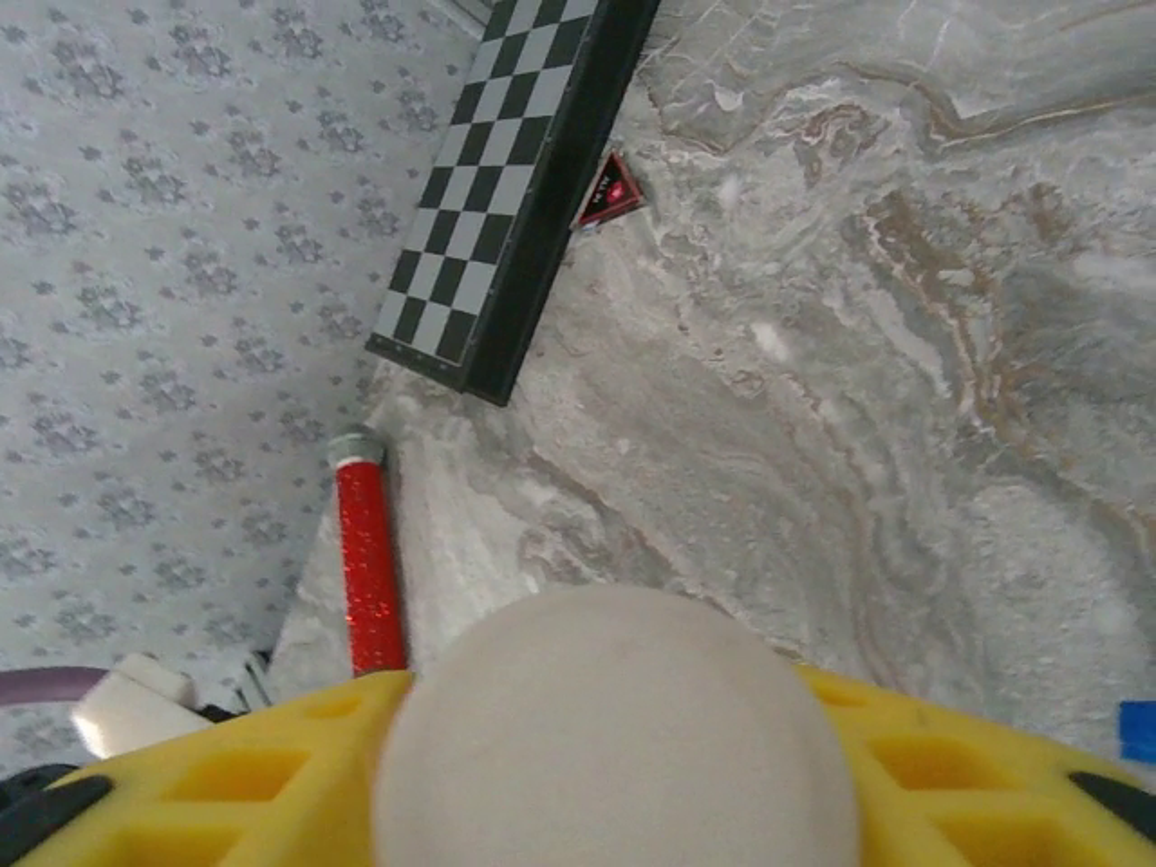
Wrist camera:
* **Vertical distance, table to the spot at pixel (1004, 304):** 0 cm
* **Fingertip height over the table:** 25 cm
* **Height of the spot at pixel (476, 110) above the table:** 4 cm
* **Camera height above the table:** 33 cm
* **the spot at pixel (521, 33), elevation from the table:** 4 cm
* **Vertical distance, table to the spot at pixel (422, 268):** 4 cm
